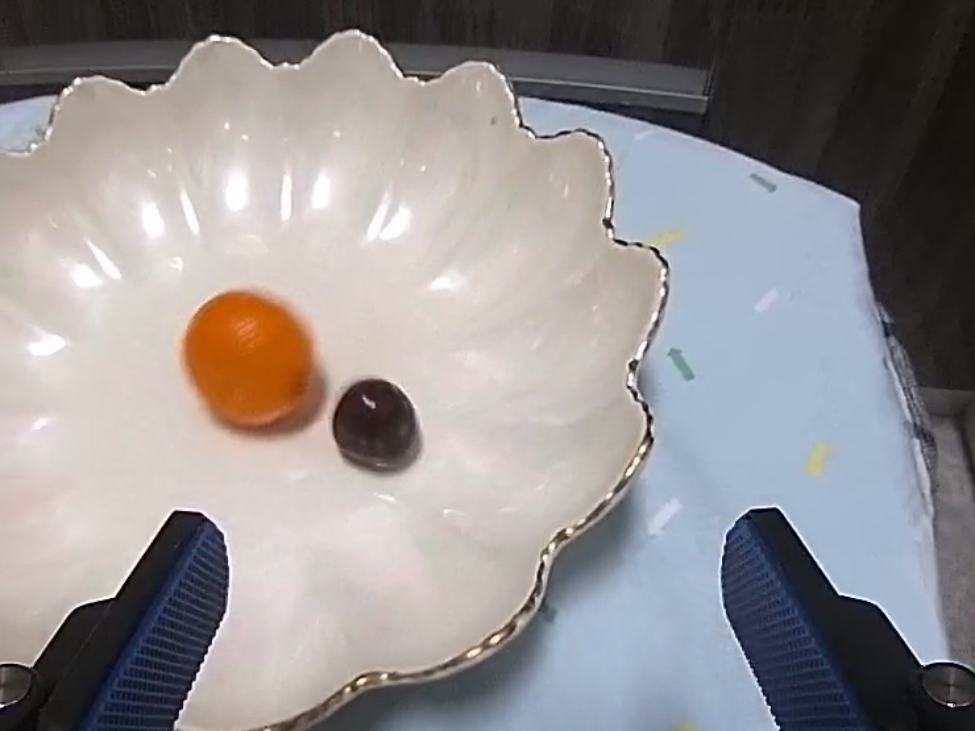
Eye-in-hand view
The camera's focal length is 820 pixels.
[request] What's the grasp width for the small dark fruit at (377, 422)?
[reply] Roughly 2.8 centimeters
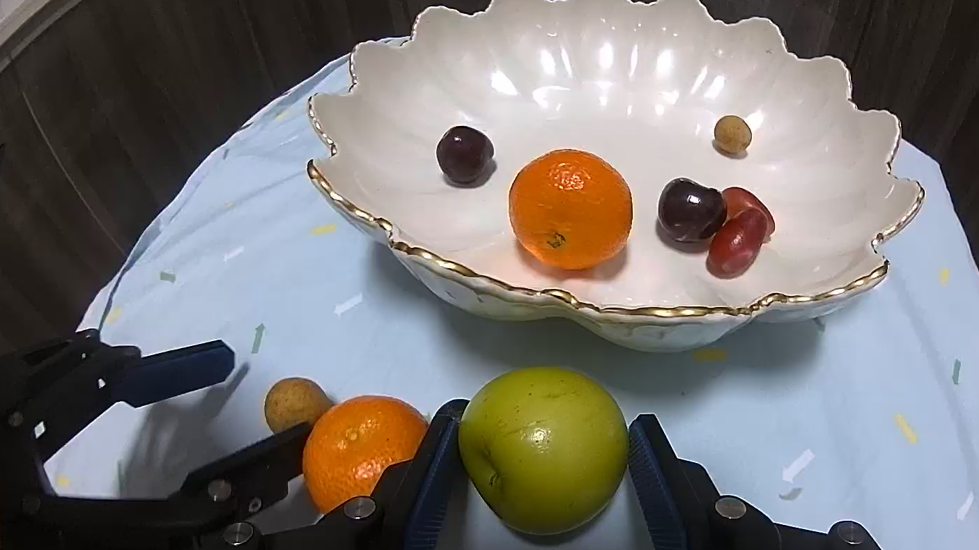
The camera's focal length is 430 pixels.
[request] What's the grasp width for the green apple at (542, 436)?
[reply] Roughly 4.4 centimeters
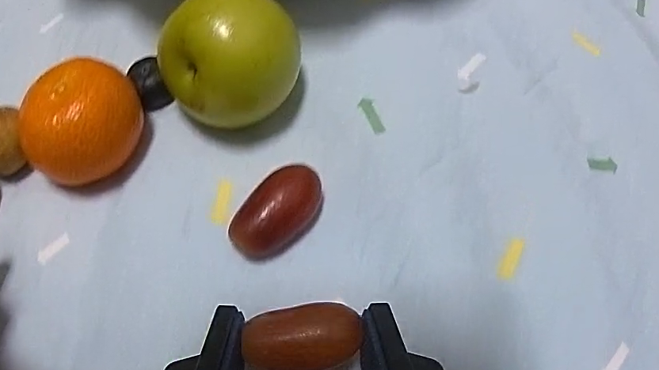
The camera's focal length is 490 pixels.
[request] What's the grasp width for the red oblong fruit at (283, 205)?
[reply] Roughly 1.9 centimeters
